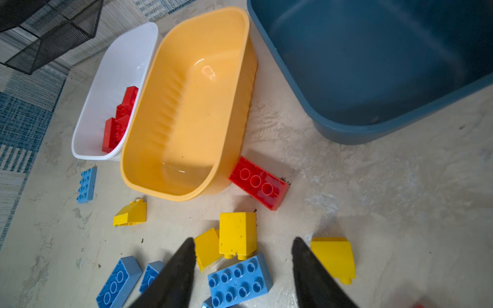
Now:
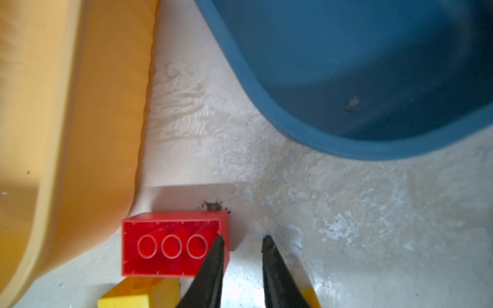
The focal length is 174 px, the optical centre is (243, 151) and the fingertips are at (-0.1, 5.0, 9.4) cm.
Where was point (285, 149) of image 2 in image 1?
[328, 148]
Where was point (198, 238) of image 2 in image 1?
[269, 185]
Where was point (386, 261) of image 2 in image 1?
[403, 225]
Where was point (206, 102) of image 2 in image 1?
[279, 121]
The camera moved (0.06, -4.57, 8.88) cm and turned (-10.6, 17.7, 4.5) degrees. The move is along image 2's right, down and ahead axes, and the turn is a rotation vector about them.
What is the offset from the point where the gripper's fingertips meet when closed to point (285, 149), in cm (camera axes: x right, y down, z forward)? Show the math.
Same point in image 1: (328, 148)
Lens distortion: small
Without the rotation = (328, 148) rotated by (10.6, -17.7, -4.5) degrees = (268, 113)
Disparity in y = 113 − 149 = -36 px
Pixels from centre = 113 − 151 = -38 px
Depth = (focal length × move down − pixels from centre × move ahead) ÷ disparity = (174 × (-4.57) − (-38) × 8.88) ÷ (-36) = (-795.18 − (-337.44)) ÷ (-36) = -457.74 ÷ (-36) = 12.7 cm
Right of the camera = (x − centre x) × depth ÷ focal length = (285 − 243) × 12.7 ÷ 174 = 3.1 cm
Down from the camera = (y − centre y) × depth ÷ focal length = (149 − 151) × 12.7 ÷ 174 = -0.1 cm
Offset = (right, down, depth) − fingertips = (3.1, -0.1, 12.7) − (-0.1, 5.0, 9.4) = (3.2, -5.1, 3.3) cm
Between the fingers? no
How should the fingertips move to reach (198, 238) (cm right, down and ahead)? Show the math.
Same point in image 1: (269, 185)
Lens distortion: small
Without the rotation = (269, 185) rotated by (10.6, -17.7, -4.5) degrees = (216, 152)
Disparity in y = 152 − 238 = -86 px
Pixels from centre = 152 − 151 = 1 px
Depth = (focal length × move down − pixels from centre × move ahead) ÷ disparity = (174 × (-4.57) − 1 × 8.88) ÷ (-86) = (-795.18 − 8.88) ÷ (-86) = -804.06 ÷ (-86) = 9.3 cm
Right of the camera ≈ -2.4 cm
Down from the camera ≈ 4.4 cm
Offset = (right, down, depth) − fingertips = (-2.4, 4.4, 9.3) − (-0.1, 5.0, 9.4) = (-2.3, -0.6, -0.1) cm
Between the fingers? maybe
